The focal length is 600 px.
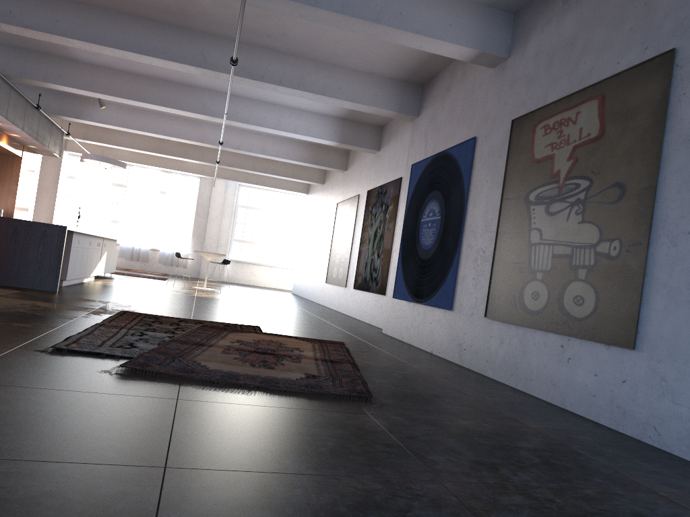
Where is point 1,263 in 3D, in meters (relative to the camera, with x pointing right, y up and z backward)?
(-5.20, 0.11, -8.40)

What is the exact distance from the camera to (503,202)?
6244 mm

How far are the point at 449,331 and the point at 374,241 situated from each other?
4.81 m

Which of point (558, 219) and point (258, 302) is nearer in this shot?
point (558, 219)

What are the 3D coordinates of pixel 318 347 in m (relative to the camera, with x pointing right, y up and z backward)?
(-0.54, -0.79, -6.21)

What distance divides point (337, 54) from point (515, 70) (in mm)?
3125

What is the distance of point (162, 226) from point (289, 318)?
1394 centimetres

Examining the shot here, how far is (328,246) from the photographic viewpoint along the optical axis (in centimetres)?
1592

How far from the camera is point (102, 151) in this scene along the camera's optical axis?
61.7 ft

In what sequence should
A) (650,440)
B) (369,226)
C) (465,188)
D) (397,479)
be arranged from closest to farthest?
1. (397,479)
2. (650,440)
3. (465,188)
4. (369,226)

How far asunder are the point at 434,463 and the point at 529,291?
10.1ft

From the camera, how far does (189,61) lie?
27.8 ft

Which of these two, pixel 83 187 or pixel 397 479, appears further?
pixel 83 187

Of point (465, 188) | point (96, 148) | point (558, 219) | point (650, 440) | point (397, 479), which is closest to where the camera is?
point (397, 479)

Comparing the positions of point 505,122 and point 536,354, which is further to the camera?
point 505,122

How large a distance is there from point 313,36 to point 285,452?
6786 millimetres

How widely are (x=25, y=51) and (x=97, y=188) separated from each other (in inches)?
454

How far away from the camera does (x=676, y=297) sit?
151 inches

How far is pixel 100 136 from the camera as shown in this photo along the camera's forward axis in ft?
53.0

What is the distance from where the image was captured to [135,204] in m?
21.6

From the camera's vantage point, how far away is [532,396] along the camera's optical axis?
17.0 feet

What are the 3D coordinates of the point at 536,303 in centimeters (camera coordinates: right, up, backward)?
(150, -29, -537)

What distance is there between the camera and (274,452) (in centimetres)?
258
